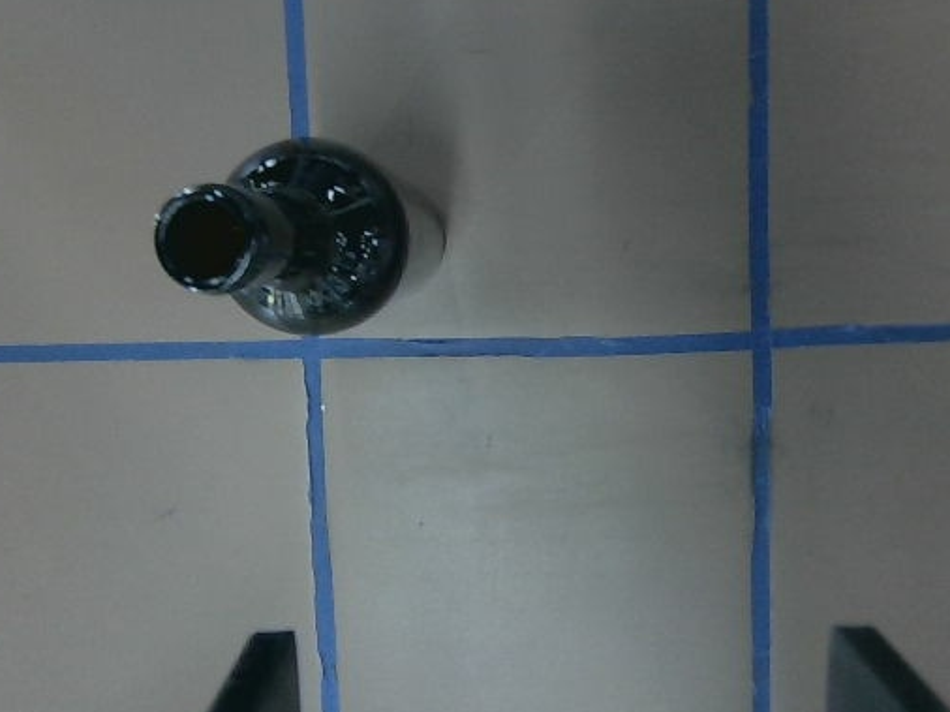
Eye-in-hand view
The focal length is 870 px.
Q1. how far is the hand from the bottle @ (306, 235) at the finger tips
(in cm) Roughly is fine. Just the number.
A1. 15

